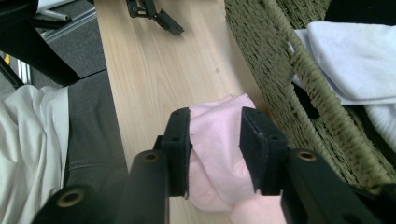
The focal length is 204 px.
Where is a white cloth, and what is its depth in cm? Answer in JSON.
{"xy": [355, 60], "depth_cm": 19.2}
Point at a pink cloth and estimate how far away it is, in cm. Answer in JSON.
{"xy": [217, 154], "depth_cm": 20.9}
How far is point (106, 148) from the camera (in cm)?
36.2
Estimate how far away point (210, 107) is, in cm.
24.6
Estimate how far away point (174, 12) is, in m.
0.31
